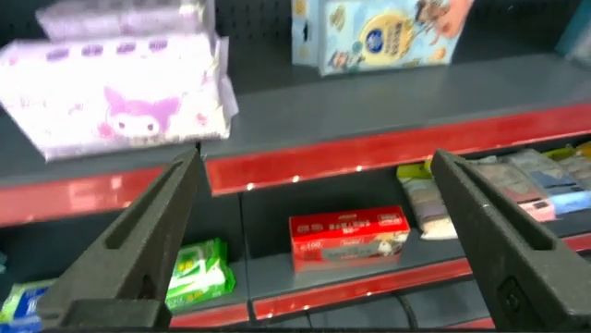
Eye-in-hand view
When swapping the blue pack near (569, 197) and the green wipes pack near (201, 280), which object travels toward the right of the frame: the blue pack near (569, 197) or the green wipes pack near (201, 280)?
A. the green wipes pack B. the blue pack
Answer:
A
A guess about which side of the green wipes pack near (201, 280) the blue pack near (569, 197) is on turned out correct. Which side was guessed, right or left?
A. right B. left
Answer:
A
